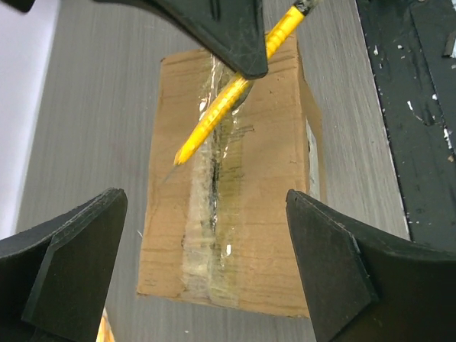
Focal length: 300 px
1. Sideways, where's the box at <217, 248> compared to the fingertips (cm)? Leave out the unit. Positive means right.
0.7
2. Along the approach vector, what's the offset from the TCP to the box at <217, 248> (cm)? Leave out the unit.
1.7
